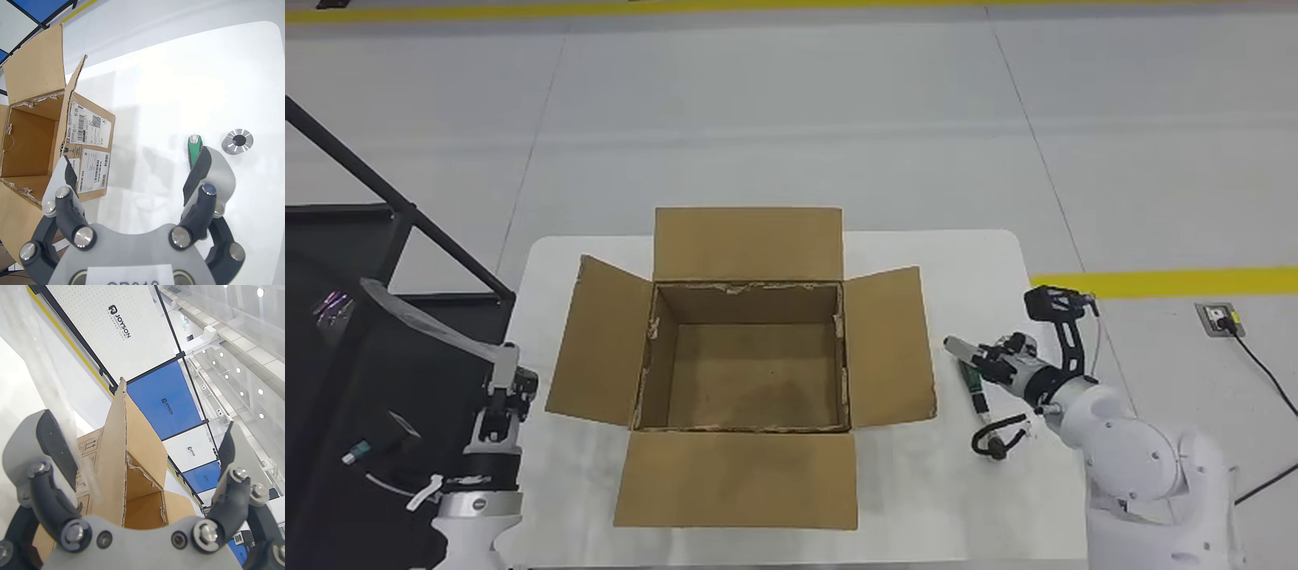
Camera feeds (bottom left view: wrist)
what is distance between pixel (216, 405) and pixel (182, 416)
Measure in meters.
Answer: 6.327
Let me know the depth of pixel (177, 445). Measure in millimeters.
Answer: 3664
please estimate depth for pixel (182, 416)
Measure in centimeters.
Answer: 312.4
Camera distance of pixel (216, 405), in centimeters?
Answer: 866.2
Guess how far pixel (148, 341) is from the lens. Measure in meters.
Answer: 2.140
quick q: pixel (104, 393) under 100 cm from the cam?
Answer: no
